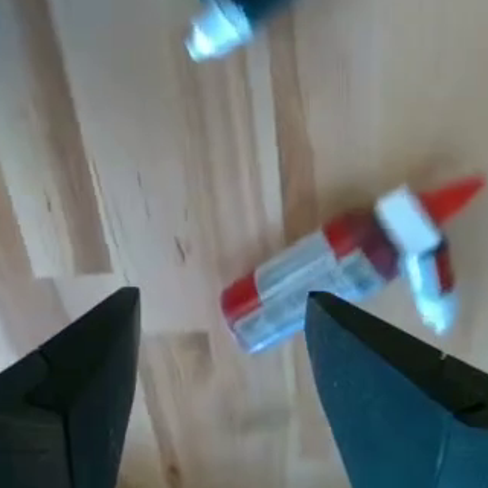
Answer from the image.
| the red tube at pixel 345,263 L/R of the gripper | Right. |
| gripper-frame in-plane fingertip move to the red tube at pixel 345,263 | Right by 6 cm / down by 3 cm. |
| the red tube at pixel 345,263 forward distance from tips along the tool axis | 10 cm. |
